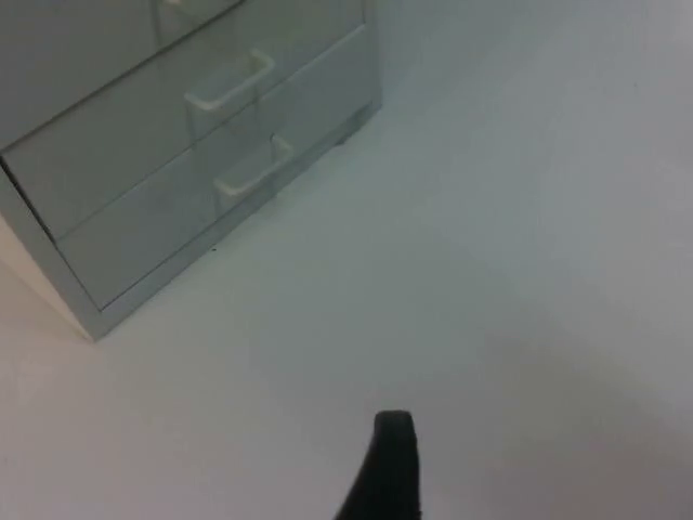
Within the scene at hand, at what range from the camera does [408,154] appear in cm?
60.3

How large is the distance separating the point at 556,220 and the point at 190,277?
29.6cm

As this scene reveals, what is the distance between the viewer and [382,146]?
2.012 ft

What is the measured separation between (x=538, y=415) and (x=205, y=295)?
0.263 metres

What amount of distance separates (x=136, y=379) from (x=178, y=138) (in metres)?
0.174

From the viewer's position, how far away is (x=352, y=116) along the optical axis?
0.616 meters

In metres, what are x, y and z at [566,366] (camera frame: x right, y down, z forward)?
(0.144, 0.063, 0.445)

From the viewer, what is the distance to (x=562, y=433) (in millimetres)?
415

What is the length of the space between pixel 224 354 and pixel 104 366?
0.089 m

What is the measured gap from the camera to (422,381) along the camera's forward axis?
44.9 cm

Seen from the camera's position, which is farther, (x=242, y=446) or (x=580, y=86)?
(x=580, y=86)

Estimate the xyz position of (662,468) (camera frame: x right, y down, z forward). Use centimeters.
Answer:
(18.3, 11.5, 39.4)

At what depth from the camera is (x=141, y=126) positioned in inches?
17.27

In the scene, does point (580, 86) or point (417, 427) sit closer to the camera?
point (417, 427)

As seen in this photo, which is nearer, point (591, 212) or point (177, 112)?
point (177, 112)

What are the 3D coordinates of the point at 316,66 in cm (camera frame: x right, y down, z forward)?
(-2.8, -16.8, 54.4)

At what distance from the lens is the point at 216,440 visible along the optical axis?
43.8 centimetres

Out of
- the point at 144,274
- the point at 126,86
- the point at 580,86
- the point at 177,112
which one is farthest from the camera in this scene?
the point at 580,86

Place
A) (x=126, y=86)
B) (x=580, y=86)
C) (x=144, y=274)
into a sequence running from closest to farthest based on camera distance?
(x=126, y=86), (x=144, y=274), (x=580, y=86)

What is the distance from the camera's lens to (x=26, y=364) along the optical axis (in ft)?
1.631

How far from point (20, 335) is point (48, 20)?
0.849ft

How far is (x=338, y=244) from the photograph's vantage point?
0.540m

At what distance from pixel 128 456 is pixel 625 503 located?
30.8cm
